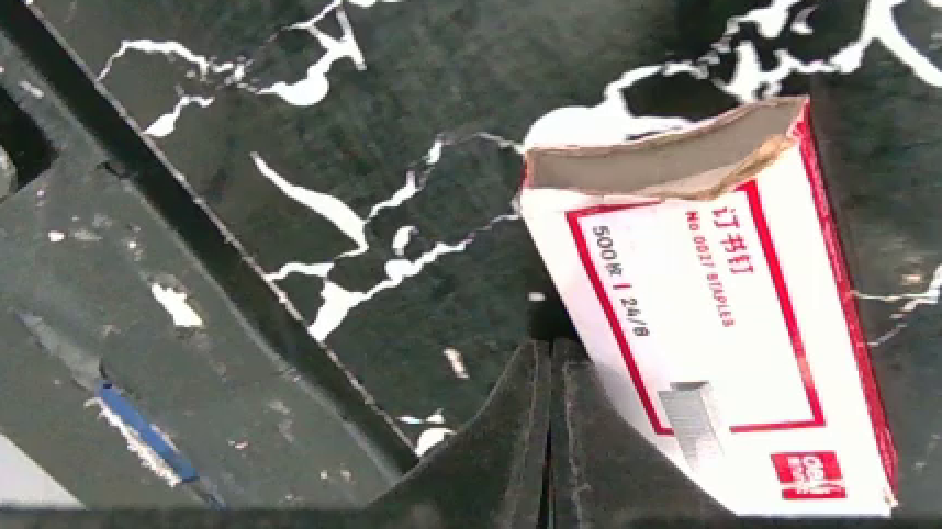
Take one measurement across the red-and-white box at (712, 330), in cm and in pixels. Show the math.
Physical size ≈ 3.9 cm
Edges: (594, 360), (852, 296)
Size in the image = √((852 - 594)² + (360 - 296)²) = 266 px
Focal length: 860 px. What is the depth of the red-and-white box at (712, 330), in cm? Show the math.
Depth = focal length × physical size / size in the image = 860 × 3.9 / 266 = 12.6 cm
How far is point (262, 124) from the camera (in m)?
0.141
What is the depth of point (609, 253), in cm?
12.1
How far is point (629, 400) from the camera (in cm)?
13.6
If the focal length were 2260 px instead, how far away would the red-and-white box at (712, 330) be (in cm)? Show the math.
Depth = focal length × physical size / size in the image = 2260 × 3.9 / 266 = 33.1 cm
